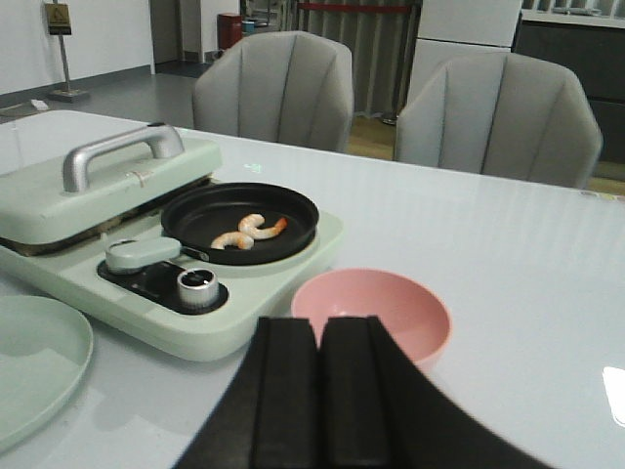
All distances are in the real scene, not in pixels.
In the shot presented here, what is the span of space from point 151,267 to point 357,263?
246 millimetres

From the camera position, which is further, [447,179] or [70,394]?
[447,179]

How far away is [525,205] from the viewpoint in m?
0.758

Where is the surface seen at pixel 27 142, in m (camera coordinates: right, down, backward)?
(-0.524, -0.151, -0.902)

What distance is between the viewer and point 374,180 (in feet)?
2.692

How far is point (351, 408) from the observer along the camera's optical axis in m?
0.083

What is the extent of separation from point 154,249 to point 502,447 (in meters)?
0.357

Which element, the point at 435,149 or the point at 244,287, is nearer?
the point at 244,287

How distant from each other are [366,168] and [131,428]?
62.1 centimetres

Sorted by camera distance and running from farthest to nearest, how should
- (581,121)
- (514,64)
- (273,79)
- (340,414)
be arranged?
(273,79) → (514,64) → (581,121) → (340,414)

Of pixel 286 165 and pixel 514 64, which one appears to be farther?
pixel 514 64

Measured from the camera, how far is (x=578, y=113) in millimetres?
1102

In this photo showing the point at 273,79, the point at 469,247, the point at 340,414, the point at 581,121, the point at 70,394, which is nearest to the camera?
the point at 340,414

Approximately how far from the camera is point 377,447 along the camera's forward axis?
7.5cm

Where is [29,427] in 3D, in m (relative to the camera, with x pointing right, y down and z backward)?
(-0.189, 0.137, -0.327)

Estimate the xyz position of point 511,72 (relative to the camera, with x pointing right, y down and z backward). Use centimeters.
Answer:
(50.2, -37.5, -120.9)

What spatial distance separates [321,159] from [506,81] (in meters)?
0.612

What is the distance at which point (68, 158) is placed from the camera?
44.5 centimetres

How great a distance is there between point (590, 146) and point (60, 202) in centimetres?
107.1

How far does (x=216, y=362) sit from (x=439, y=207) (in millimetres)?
450

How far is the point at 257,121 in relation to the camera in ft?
4.643

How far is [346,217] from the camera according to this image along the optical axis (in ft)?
2.255

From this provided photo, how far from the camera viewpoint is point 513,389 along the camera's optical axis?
407mm
